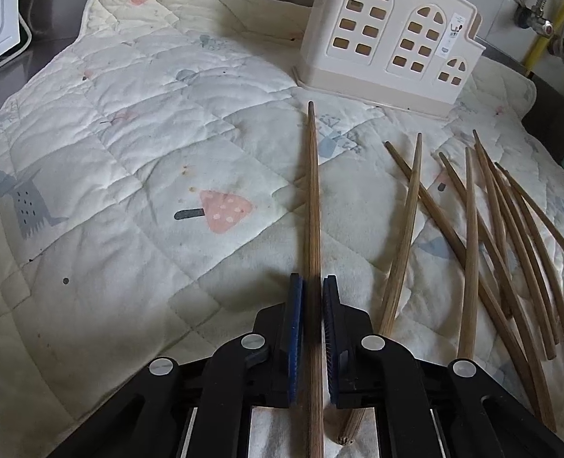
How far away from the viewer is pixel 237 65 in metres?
0.26

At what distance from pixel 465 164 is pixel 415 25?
0.14m

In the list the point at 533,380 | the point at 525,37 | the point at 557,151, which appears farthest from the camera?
the point at 557,151

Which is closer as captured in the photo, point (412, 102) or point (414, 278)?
point (414, 278)

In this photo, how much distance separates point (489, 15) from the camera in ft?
1.01

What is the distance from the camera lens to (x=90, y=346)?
90 millimetres

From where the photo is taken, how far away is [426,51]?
0.23 m

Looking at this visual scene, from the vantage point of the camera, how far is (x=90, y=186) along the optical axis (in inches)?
5.33

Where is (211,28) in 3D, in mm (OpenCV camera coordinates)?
(-101, -259, 317)

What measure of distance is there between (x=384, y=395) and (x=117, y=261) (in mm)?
113

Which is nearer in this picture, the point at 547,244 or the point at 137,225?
the point at 137,225

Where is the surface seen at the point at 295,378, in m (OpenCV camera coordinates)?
(0.003, 0.040, 0.073)

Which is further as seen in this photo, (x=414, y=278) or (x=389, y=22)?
(x=389, y=22)

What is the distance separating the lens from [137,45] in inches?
10.57

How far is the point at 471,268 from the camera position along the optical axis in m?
0.14

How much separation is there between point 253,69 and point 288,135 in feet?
0.39

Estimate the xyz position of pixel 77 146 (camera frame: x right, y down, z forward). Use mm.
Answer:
(-132, -49, 152)

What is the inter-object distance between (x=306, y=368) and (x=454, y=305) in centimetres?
8.6

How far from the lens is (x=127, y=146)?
0.16m

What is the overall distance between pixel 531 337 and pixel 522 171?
0.835 feet

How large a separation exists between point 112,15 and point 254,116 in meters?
0.31

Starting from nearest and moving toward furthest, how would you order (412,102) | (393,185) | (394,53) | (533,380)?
(533,380)
(393,185)
(394,53)
(412,102)

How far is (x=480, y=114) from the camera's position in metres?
0.37
